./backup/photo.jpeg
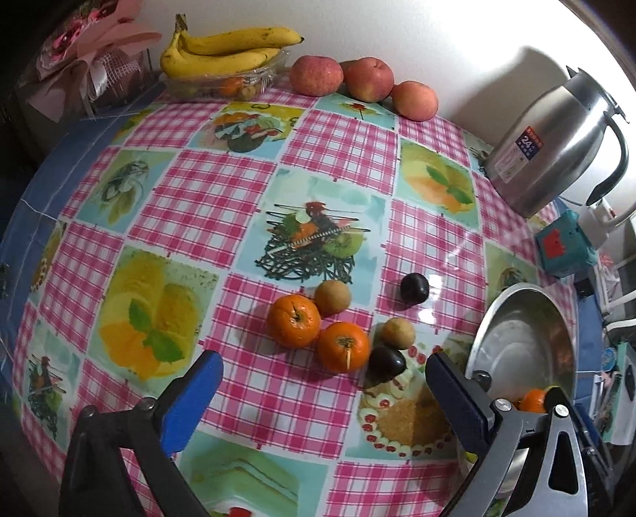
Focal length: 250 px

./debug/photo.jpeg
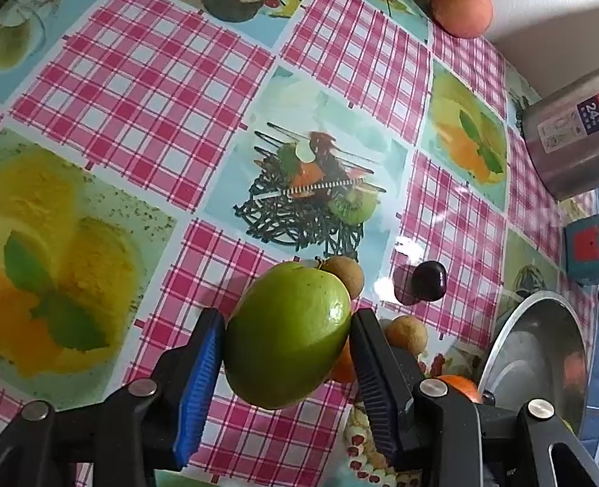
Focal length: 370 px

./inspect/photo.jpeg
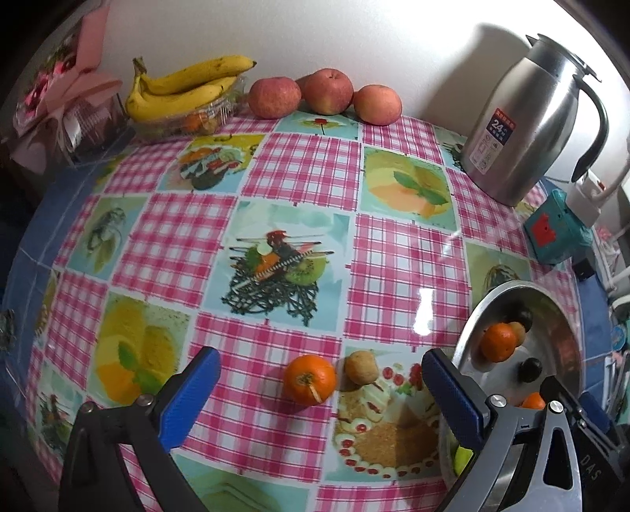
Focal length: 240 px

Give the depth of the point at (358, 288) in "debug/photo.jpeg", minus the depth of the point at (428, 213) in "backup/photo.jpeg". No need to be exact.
-4 centimeters

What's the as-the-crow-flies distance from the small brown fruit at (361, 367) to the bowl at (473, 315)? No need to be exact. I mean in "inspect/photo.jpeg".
10 centimeters

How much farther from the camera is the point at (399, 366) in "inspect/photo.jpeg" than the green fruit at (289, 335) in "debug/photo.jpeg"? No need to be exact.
7 centimeters

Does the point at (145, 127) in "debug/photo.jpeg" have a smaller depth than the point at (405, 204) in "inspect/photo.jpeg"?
Yep

